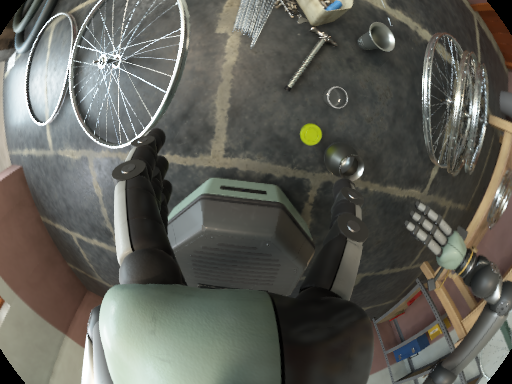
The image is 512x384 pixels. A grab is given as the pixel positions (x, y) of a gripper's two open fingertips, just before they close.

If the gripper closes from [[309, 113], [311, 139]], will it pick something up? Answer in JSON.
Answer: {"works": false, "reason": "finger_hits_object"}

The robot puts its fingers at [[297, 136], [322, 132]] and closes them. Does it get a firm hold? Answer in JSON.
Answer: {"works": true}

